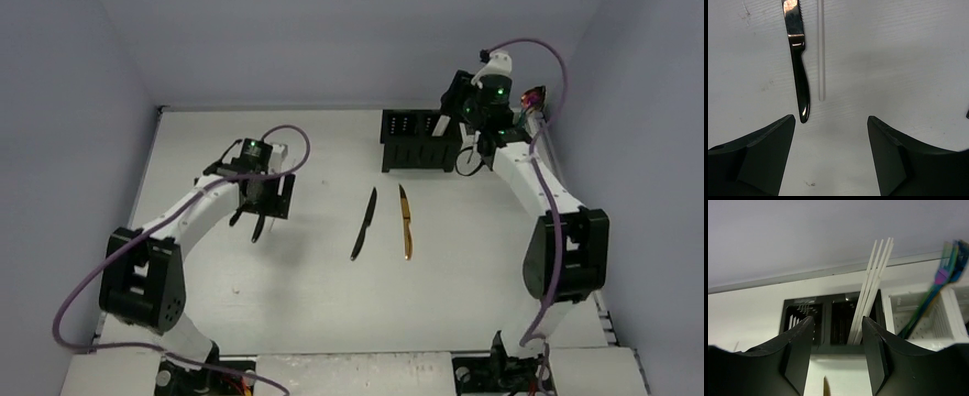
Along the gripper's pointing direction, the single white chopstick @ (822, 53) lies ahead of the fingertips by 3.4 inches.
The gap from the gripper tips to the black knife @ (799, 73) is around 3.3 inches.
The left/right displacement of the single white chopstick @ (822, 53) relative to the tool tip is 0.5 inches left.
